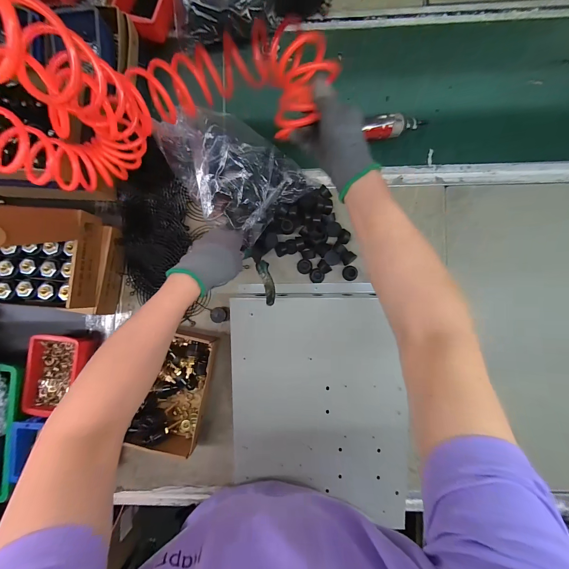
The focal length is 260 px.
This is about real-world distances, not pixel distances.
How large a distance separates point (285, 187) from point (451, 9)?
0.53m

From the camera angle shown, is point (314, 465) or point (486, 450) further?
point (314, 465)

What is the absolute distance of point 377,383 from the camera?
0.48 m

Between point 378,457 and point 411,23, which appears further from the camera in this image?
point 411,23

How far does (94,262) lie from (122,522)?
4.264 feet

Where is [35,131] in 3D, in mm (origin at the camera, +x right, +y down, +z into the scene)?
(-329, -202, 347)

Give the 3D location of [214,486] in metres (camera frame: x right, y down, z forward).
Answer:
(-0.143, 0.411, 0.535)

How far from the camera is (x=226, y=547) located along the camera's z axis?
230 millimetres

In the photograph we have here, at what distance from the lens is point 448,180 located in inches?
20.86

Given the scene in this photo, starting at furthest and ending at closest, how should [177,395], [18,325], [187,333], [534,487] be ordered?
[18,325] → [177,395] → [187,333] → [534,487]

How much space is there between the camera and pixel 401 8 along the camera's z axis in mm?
569

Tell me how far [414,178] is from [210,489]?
2.478 ft

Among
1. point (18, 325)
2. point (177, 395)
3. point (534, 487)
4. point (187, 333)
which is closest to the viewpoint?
point (534, 487)

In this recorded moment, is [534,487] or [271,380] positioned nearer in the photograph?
[534,487]

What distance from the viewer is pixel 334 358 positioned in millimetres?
480

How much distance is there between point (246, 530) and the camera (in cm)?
24.5

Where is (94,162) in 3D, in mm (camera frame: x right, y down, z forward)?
(-302, -193, 417)

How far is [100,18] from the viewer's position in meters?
0.49

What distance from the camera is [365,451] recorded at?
496mm

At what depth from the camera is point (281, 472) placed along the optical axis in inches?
19.80

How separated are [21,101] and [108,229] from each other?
8.53 inches

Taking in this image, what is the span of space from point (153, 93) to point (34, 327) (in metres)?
0.58

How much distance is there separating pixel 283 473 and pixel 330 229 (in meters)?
0.48
